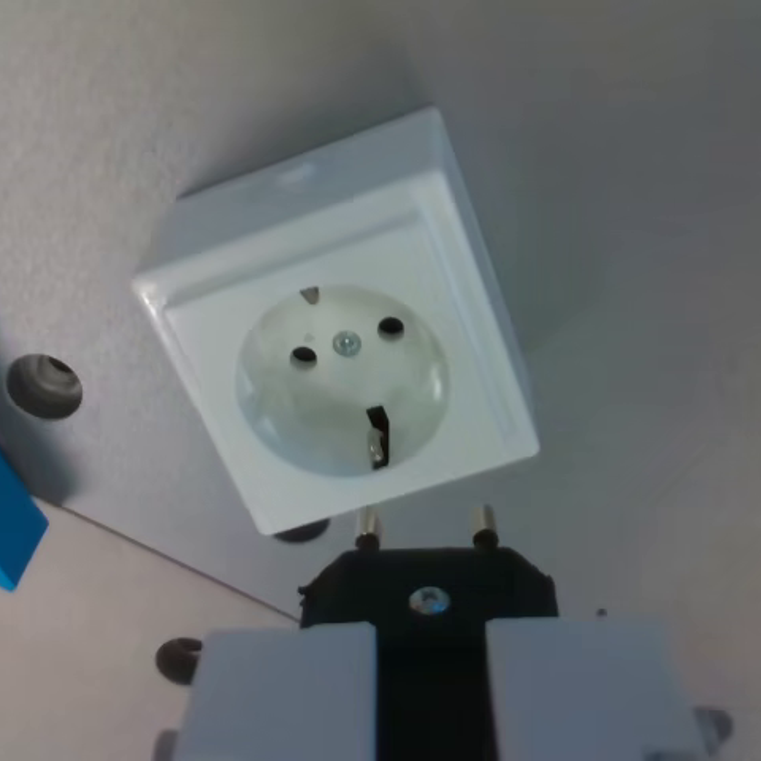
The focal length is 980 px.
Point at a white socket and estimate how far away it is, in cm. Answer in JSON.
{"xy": [317, 292], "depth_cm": 17.7}
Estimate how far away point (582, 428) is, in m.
0.240
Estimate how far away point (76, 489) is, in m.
0.248
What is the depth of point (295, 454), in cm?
18.9
